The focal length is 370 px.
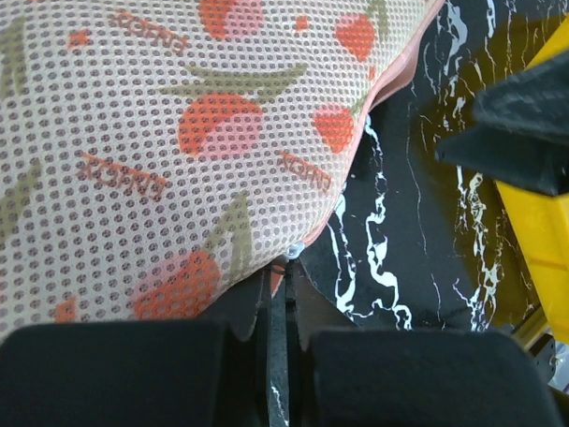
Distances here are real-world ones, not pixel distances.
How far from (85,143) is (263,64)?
0.06 meters

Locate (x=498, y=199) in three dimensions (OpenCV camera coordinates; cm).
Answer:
(22.2, -1.4, 37.6)

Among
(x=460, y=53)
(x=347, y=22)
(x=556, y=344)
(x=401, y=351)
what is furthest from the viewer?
(x=556, y=344)

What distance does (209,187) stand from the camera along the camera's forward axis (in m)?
0.10

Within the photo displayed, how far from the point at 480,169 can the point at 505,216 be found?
0.19 metres

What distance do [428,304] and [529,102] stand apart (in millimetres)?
227

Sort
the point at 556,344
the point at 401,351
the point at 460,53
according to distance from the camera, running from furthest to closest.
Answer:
the point at 556,344 > the point at 460,53 > the point at 401,351

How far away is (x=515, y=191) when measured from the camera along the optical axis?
0.34m

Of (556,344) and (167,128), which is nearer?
(167,128)

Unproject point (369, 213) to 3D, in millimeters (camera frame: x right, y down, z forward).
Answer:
(64, 0, 277)

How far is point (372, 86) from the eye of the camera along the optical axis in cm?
15.1

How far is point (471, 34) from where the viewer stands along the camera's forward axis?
316mm

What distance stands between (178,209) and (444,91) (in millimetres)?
285

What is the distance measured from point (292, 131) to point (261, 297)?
2.16 inches

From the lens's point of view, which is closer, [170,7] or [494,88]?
[170,7]

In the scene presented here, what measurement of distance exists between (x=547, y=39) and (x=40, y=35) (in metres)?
0.47

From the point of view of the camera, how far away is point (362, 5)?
156mm

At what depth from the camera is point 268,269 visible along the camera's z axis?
0.389 ft

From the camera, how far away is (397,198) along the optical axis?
29.2 centimetres

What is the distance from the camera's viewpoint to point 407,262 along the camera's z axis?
0.31m

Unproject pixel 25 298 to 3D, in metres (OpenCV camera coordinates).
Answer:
(-0.060, 0.020, 0.084)

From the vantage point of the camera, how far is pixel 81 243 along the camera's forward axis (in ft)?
0.29
